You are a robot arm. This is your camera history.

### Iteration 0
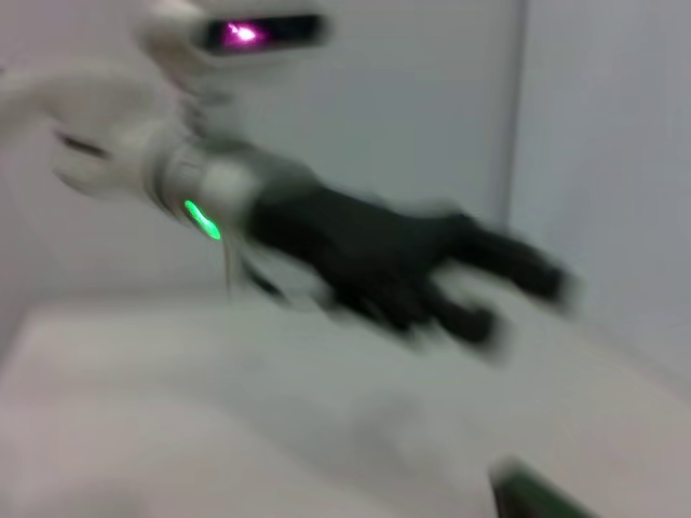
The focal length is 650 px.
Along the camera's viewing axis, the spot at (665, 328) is 24.7 in out.
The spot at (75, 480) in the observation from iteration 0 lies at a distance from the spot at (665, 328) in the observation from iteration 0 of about 20.6 in.

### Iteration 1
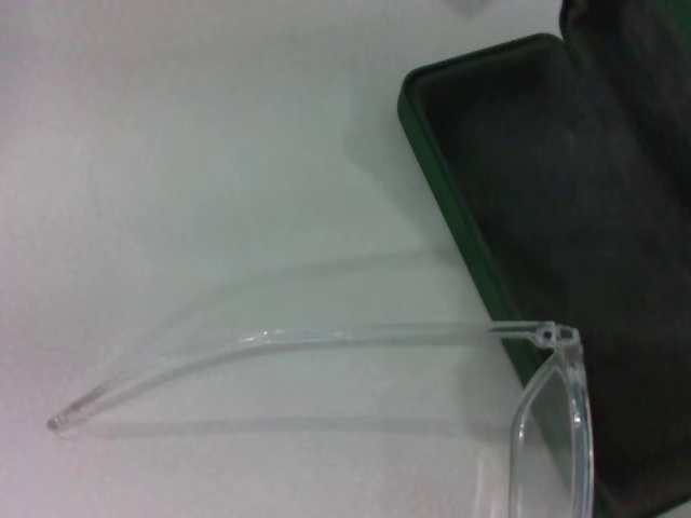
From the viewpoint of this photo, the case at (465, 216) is 8.8 in away.
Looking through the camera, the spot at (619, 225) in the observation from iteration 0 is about 26.3 in away.

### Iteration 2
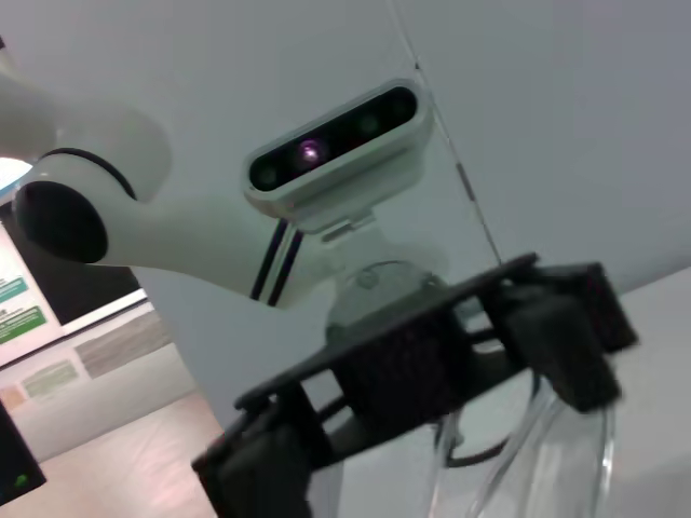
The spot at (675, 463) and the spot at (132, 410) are 98.4 in apart.
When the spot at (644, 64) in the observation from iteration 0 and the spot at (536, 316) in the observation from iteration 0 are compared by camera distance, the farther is the spot at (536, 316) in the observation from iteration 0.

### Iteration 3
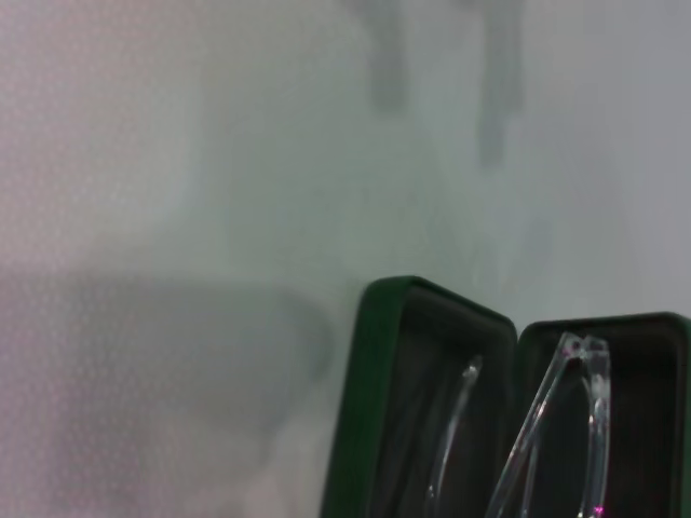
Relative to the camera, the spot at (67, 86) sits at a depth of 5.4 in.
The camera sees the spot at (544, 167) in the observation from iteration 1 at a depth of 9.6 in.
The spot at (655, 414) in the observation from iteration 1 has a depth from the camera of 8.5 in.
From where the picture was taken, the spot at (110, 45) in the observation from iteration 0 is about 27.3 in away.
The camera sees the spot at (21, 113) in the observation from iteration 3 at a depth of 5.1 in.
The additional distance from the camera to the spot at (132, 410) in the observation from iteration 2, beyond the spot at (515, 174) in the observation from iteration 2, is 76.3 in.
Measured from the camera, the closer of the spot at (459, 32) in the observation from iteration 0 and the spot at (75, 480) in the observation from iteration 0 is the spot at (75, 480) in the observation from iteration 0.
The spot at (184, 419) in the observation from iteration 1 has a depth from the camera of 7.8 in.
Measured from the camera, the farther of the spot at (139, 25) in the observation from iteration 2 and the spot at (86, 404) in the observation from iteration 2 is the spot at (86, 404) in the observation from iteration 2.
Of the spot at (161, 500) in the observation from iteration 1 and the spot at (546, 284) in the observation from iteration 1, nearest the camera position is the spot at (161, 500) in the observation from iteration 1.
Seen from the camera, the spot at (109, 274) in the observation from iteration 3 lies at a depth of 5.5 in.
